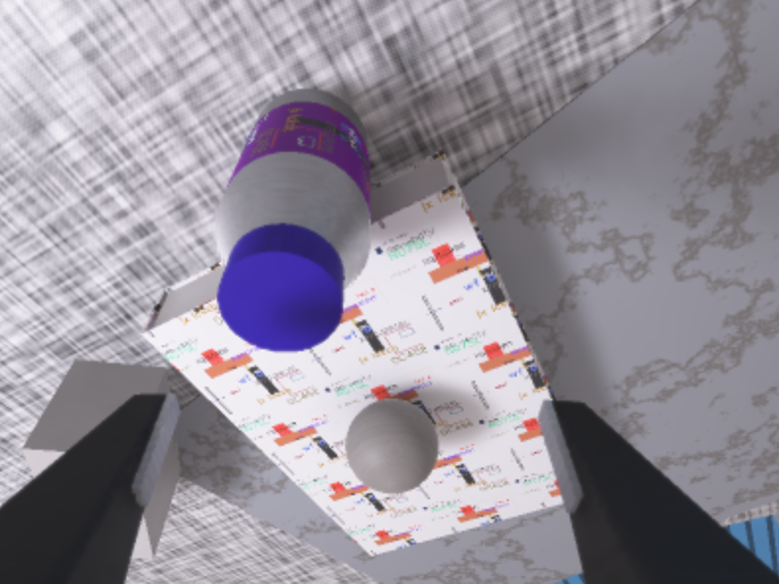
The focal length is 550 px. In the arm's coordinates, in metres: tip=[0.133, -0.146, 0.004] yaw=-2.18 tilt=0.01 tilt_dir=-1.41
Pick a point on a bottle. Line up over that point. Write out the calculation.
Bottle: at (294, 221)
Spot straight below the gripper: (360, 267)
Gap right in the image ≈ -0.016 m
Gap up in the image ≈ 0.019 m
Image right, in the arm's axes = (cos(yaw), sin(yaw)) = (cos(-2.18), sin(-2.18)) = (-0.572, -0.820)
Image up, in the arm's axes = (-sin(yaw), cos(yaw)) = (0.820, -0.572)
Move = gap right × image right + gap up × image up = -0.016 × (-0.572, -0.820) + 0.019 × (0.820, -0.572) = (0.025, 0.002) m
Goal = tip + move = (0.133, -0.146) + (0.025, 0.002) = (0.158, -0.144) m
Distance to move = √(0.025² + 0.002²) = 0.025 m
Already lined up (within 0.02 m)? 0.025 ≥ 0.02, so no
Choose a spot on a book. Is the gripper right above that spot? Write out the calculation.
Book: at (389, 348)
Spot straight below the gripper: (360, 267)
Gap right in the image ≈ 0.014 m
Gap up in the image ≈ -0.065 m
Image right, in the arm's axes = (cos(yaw), sin(yaw)) = (cos(-2.18), sin(-2.18)) = (-0.572, -0.820)
Image up, in the arm's axes = (-sin(yaw), cos(yaw)) = (0.820, -0.572)
Move = gap right × image right + gap up × image up = 0.014 × (-0.572, -0.820) + (-0.065) × (0.820, -0.572) = (-0.061, 0.026) m
Goal = tip + move = (0.133, -0.146) + (-0.061, 0.026) = (0.072, -0.120) m
Distance to move = √((-0.061)² + 0.026²) = 0.066 m
Lined up (within 0.02 m)? 0.066 ≥ 0.02, so no
